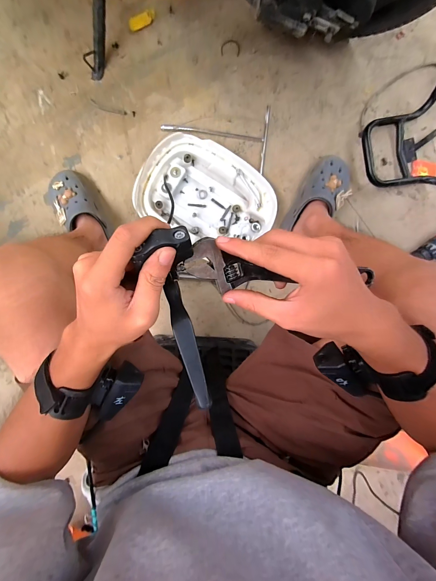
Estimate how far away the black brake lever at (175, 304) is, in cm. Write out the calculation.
Opposite edges: (179, 226), (200, 408)
True size ~ 16.4 cm
Size in the image = sqrt((200 - 179)**2 + (408 - 226)**2) = 183 px
Focal length ~ 250 px
Distance = focal length * true size / size in the image = 250 * 16.4 / 183 = 22.4 cm
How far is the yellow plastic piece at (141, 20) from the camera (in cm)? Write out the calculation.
Opposite edges: (128, 27), (154, 15)
True size ~ 7.4 cm
Size in the image = sqrt((154 - 128)**2 + (27 - 15)**2) = 29 px
Distance = focal length * true size / size in the image = 250 * 7.4 / 29 = 63.8 cm
